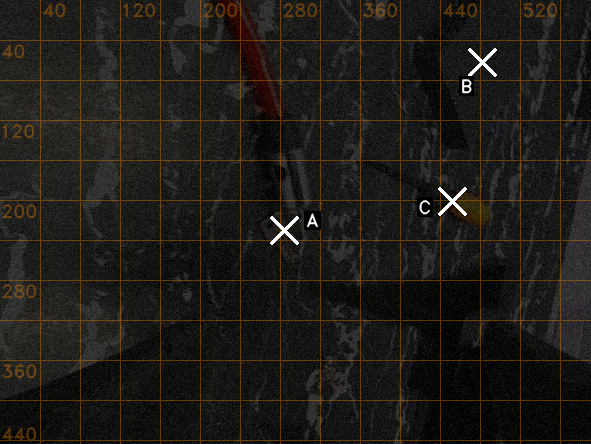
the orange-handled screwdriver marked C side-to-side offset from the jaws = 3.8 in right
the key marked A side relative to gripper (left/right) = left
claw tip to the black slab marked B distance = 14.9 in
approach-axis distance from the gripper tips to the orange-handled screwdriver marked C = 10.7 in
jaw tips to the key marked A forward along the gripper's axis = 6.2 in
